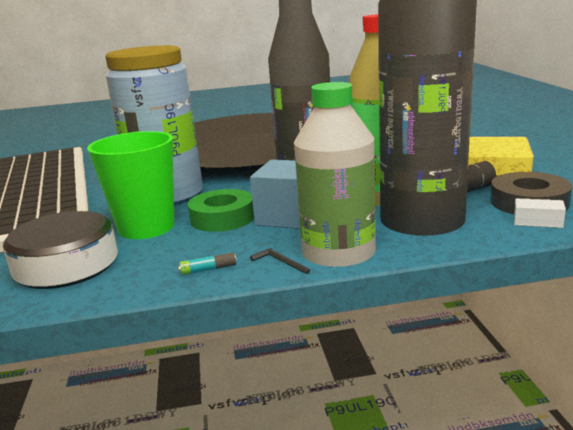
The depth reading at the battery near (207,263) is 463 mm.
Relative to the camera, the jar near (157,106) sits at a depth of 566 mm.
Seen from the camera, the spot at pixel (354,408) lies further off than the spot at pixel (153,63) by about 637 mm.
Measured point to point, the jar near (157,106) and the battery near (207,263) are 187 mm apart.
